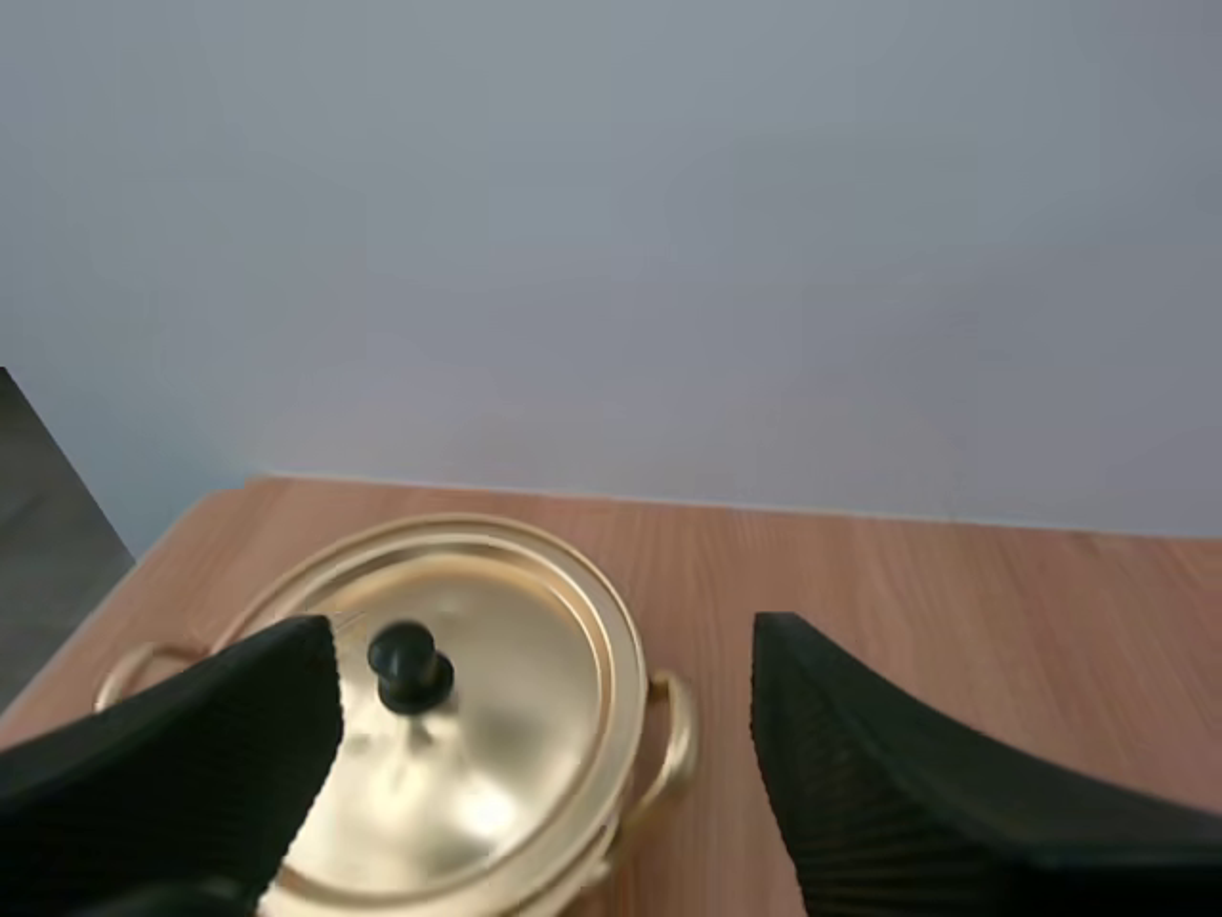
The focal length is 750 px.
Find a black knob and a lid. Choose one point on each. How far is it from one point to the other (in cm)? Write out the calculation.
Black knob: pixel (411, 665), depth: about 24.6 cm
Lid: pixel (506, 747), depth: about 25.1 cm
Difference across the image: about 4.3 cm
Depth difference = 25.1 - 24.6 = 0.5 cm
Distance = sqrt(difference across the image^2 + depth difference^2) = sqrt(4.3^2 + 0.5^2) = 4.3 cm
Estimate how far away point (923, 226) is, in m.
0.342
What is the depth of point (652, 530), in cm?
44.8
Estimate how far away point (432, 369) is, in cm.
42.4
